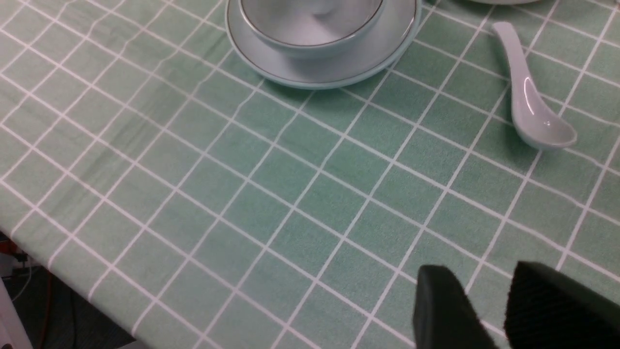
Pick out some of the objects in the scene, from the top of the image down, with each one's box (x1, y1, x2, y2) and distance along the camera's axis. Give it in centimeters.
white plate: [226, 0, 422, 89]; 40.3 cm
white bowl: [238, 0, 385, 59]; 40.9 cm
white ceramic spoon: [492, 22, 577, 150]; 35.5 cm

